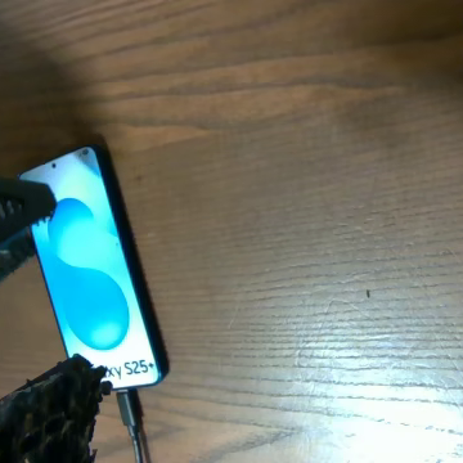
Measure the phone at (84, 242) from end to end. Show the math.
Real size ≈ 15.4 cm
Edges: (61, 157), (125, 388)
Size in the image = √((125 - 61)² + (388 - 157)²) = 240 px
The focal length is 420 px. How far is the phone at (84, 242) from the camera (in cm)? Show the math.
Depth = focal length × real size / size in the image = 420 × 15.4 / 240 = 26.9 cm
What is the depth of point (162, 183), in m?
0.253
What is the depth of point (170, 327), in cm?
26.3
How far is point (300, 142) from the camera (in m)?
0.223
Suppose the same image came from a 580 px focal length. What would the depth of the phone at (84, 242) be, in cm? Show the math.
Depth = focal length × real size / size in the image = 580 × 15.4 / 240 = 37.2 cm
